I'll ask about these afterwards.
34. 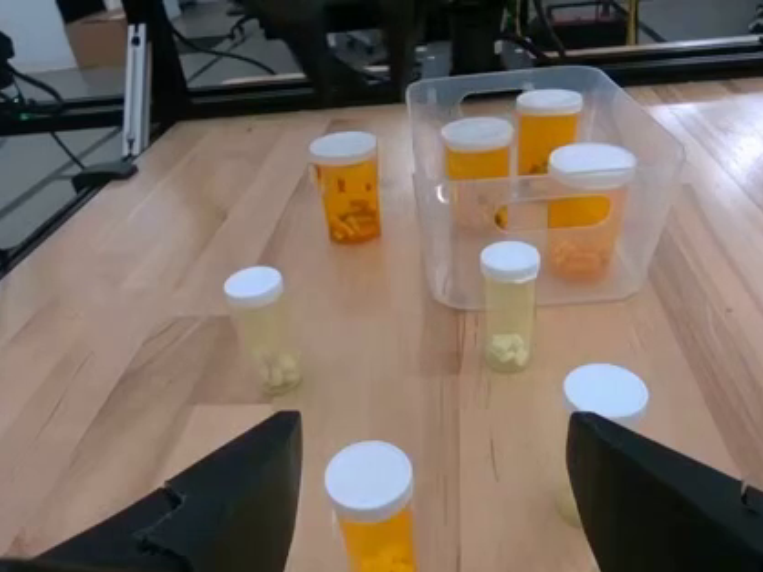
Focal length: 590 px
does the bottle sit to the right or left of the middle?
left
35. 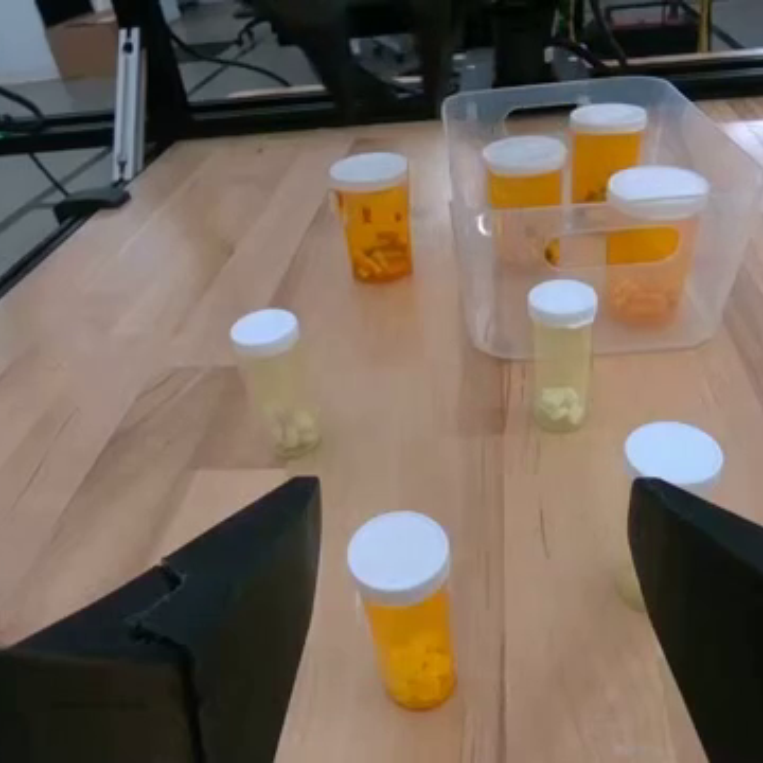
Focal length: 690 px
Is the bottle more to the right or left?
left
